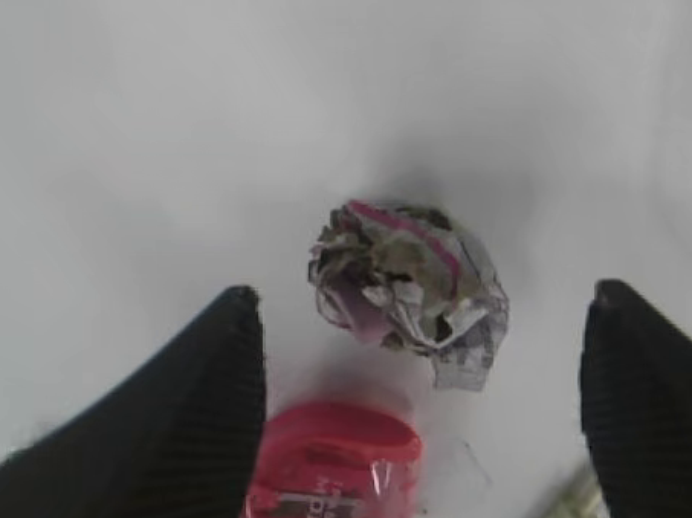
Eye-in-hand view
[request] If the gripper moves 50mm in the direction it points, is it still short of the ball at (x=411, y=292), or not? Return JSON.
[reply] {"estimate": false}
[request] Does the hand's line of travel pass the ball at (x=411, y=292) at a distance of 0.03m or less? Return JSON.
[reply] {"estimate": true}
